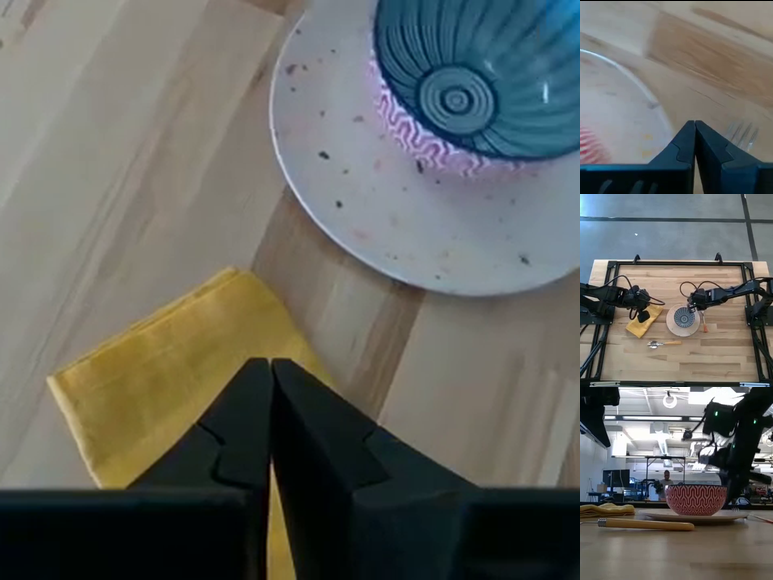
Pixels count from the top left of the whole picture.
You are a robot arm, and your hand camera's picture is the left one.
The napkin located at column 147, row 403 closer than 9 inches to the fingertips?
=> Yes.
